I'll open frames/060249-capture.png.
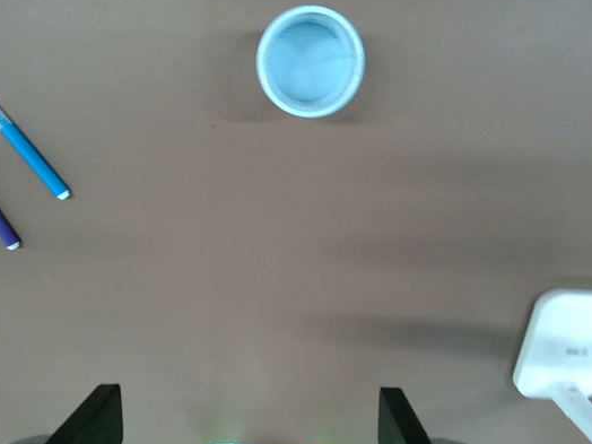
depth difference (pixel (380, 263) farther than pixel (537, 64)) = 8.0 centimetres
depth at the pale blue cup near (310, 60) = 46.7 centimetres
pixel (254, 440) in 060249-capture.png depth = 66.0 centimetres
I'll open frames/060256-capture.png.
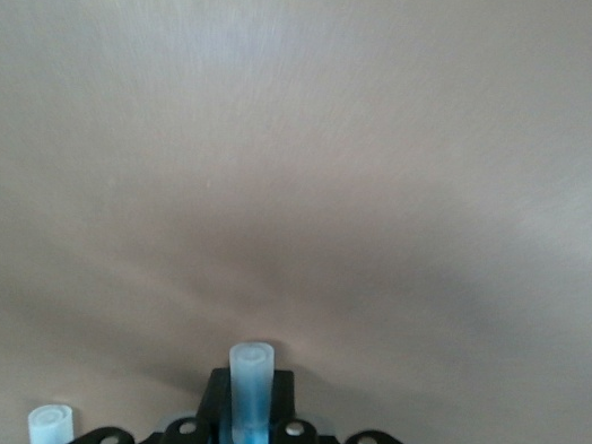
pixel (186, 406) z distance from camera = 17.2 centimetres
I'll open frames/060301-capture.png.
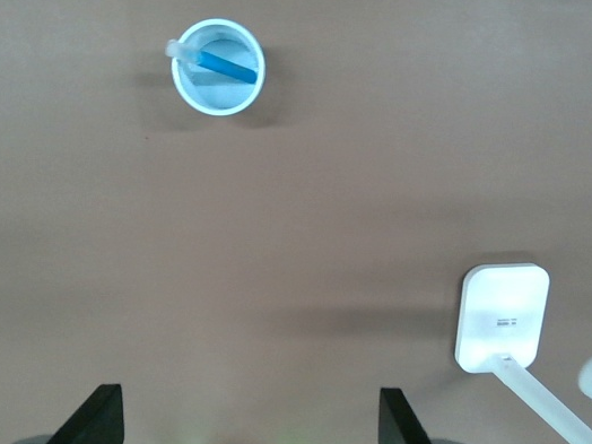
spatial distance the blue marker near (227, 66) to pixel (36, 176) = 28.1 centimetres
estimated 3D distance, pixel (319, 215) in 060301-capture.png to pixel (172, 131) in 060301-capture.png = 21.4 centimetres
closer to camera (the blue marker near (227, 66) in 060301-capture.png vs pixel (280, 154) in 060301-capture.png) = the blue marker near (227, 66) in 060301-capture.png
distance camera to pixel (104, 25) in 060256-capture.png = 14.6 centimetres
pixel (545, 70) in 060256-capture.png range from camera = 14.8 centimetres
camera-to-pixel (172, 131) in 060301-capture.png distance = 53.8 centimetres
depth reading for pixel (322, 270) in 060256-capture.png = 16.1 centimetres
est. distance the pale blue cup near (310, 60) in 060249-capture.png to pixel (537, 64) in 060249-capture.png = 24.2 centimetres
